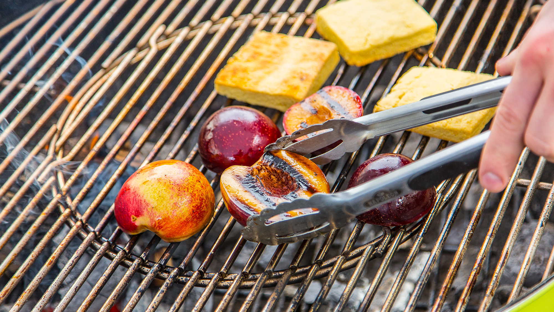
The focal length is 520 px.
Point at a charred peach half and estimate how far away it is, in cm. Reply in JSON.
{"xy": [269, 183], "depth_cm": 33.4}
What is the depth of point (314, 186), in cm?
32.7
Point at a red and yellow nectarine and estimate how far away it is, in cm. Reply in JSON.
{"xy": [165, 200], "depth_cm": 32.8}
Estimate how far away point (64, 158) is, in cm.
39.3
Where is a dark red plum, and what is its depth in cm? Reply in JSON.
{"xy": [399, 205], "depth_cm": 31.9}
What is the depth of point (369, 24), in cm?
42.9
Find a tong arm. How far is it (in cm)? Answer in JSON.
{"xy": [361, 196], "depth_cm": 26.0}
